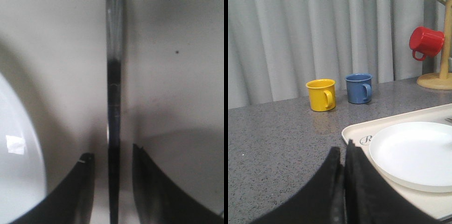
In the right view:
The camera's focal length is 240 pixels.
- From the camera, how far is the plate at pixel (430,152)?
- ~41.5 centimetres
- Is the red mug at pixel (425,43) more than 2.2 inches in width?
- Yes
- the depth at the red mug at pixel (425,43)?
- ~67.3 centimetres
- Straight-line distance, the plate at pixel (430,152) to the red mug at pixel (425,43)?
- ~37.0 centimetres
